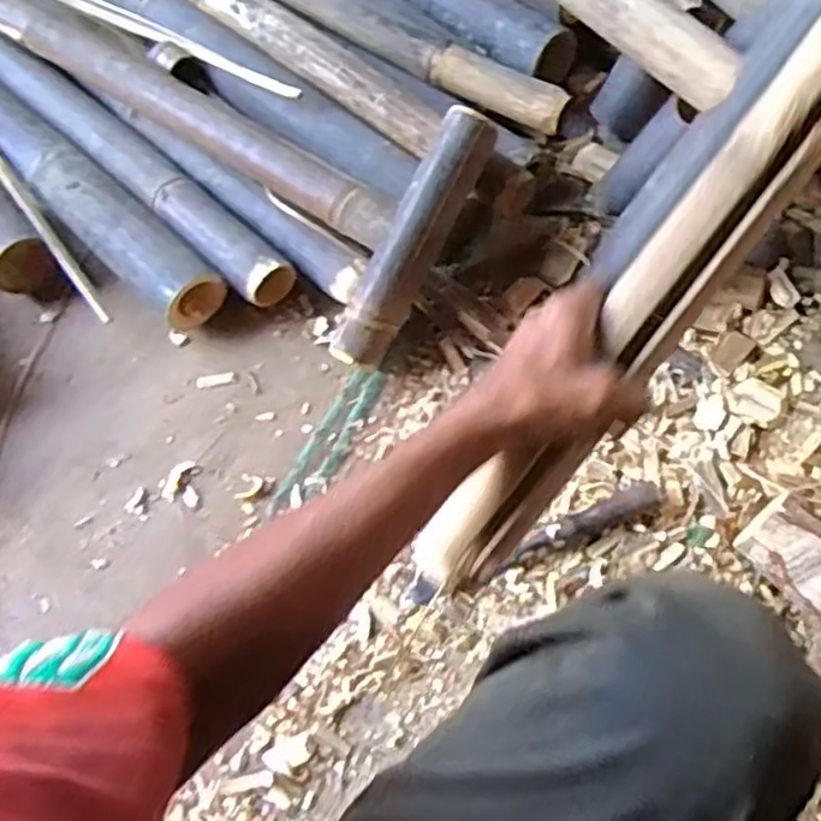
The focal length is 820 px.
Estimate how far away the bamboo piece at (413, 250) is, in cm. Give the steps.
Opposite edges: (477, 111), (351, 364)
Real span: about 27.9 cm
Apparent span = sqrt((477 - 351)^2 + (364 - 111)^2) = 283 px
Depth = focal length * real span / apparent span = 820 * 27.9 / 283 = 80.8 cm
